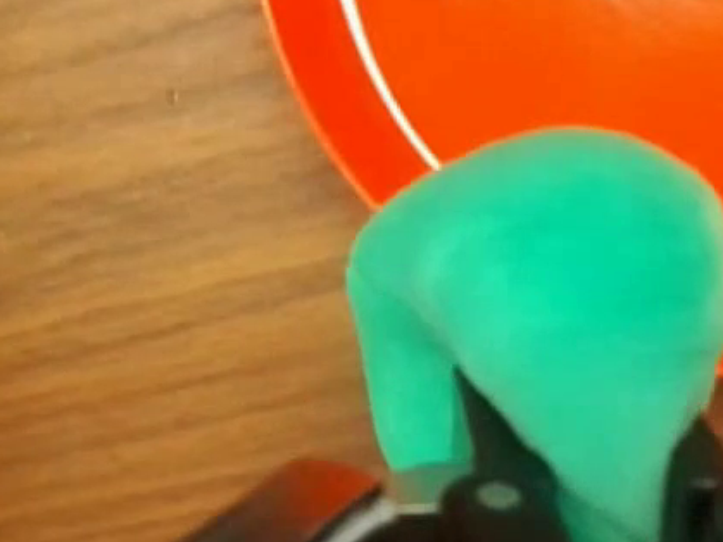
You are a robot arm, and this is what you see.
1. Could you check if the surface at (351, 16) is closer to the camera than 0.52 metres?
yes
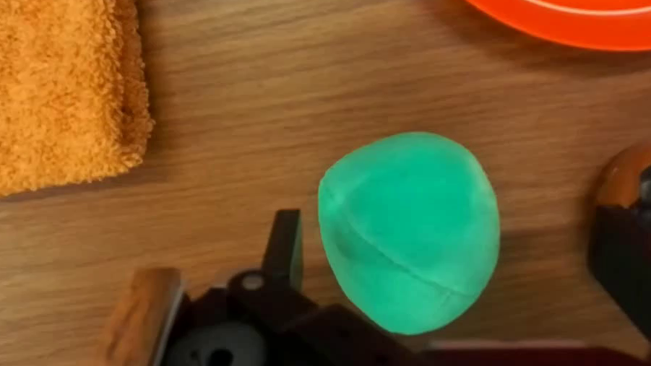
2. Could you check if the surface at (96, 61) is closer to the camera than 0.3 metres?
yes
